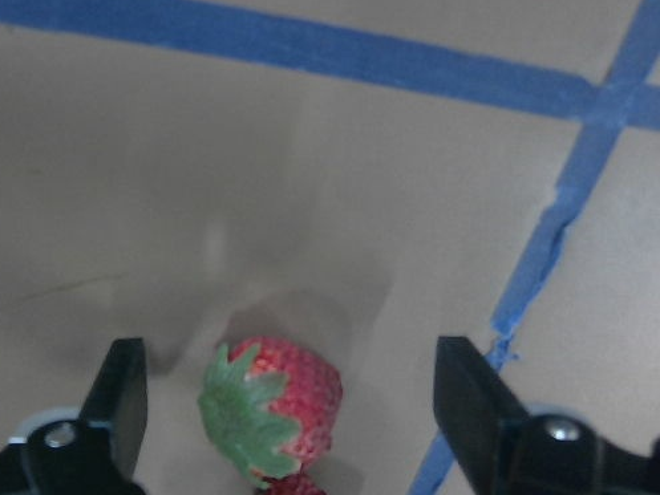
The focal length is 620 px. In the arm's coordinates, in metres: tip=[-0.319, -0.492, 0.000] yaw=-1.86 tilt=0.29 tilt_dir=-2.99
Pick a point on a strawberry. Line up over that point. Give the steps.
Strawberry: at (271, 394)
Where the gripper would land: (290, 367)
Gap right in the image ~ -0.008 m
Gap up in the image ~ 0.014 m (measured in the arm's xy plane; from this camera angle, the point appears below the landing spot)
Image right, in the arm's axes = (cos(yaw), sin(yaw)) = (cos(-1.86), sin(-1.86)) = (-0.285, -0.958)
Image up, in the arm's axes = (-sin(yaw), cos(yaw)) = (0.958, -0.285)
Move = gap right * image right + gap up * image up = -0.008 * (-0.285, -0.958) + 0.014 * (0.958, -0.285) = (0.016, 0.004) m
Goal = tip + move = (-0.319, -0.492) + (0.016, 0.004) = (-0.303, -0.488) m
Distance to move = sqrt(0.016**2 + 0.004**2) = 0.016 m
Lined up before the move (within 0.02 m)? 0.016 < 0.02, so yes
